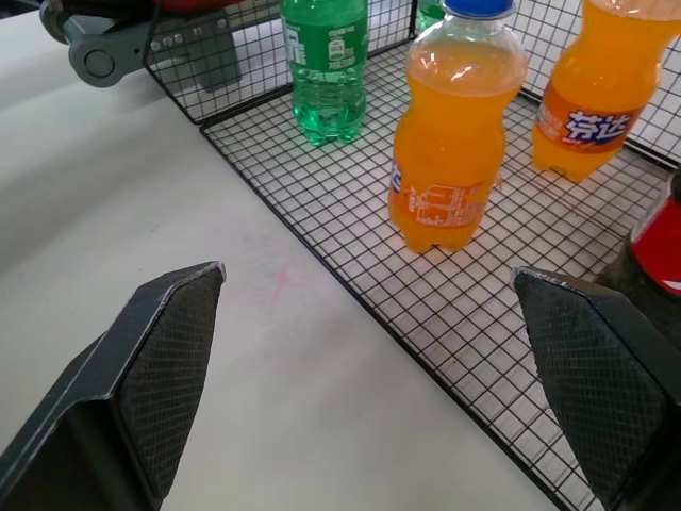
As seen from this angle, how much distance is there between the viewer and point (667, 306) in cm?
20.2

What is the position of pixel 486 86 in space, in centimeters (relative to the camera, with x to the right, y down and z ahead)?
(7.3, -8.0, 19.9)

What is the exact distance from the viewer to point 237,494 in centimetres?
19.7

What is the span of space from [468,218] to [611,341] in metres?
0.196

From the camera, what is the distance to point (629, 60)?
0.254m

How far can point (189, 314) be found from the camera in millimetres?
82

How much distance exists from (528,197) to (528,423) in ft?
0.574

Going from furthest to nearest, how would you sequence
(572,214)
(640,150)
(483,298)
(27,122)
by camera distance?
(27,122), (640,150), (572,214), (483,298)

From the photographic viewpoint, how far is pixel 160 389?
6.9 cm

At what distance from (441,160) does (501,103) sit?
0.040 metres

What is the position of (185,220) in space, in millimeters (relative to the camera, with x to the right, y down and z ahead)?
(-110, -24, 311)

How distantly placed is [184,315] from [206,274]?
0.014m

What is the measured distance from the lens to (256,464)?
0.671 feet

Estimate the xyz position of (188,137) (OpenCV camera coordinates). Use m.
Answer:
(-0.131, -0.104, 0.378)

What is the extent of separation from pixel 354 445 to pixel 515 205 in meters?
0.211

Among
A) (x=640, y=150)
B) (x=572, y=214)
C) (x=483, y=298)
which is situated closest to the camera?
(x=483, y=298)

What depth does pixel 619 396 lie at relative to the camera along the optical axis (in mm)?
65

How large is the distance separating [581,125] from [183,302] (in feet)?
0.981

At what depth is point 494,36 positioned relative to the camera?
0.633ft

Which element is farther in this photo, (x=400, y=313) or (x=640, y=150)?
(x=640, y=150)

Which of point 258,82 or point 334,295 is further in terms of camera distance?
point 258,82

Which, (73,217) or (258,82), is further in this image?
(258,82)

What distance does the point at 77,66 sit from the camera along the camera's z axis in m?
0.340
